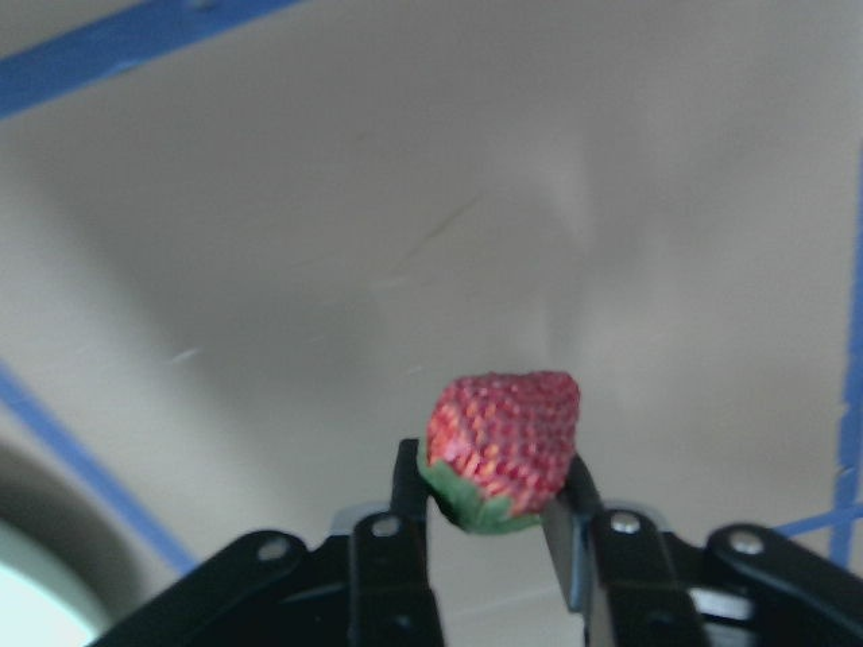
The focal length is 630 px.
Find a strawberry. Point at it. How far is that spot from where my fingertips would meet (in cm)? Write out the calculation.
Where the fingertips would meet: at (487, 474), depth ≈ 15.9 cm
Strawberry: at (499, 448), depth ≈ 12.5 cm
Forward = object depth − fingertip depth = 12.5 − 15.9 = -3.4 cm
Right of the fingertips ≈ 0.0 cm
Down from the fingertips ≈ -1.4 cm
Distance = √(forward² + right² + down²) = √((-3.4)² + 0.0² + (-1.4)²) = 3.7 cm
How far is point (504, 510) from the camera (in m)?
0.123
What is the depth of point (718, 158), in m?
0.158
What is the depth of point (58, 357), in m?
0.171
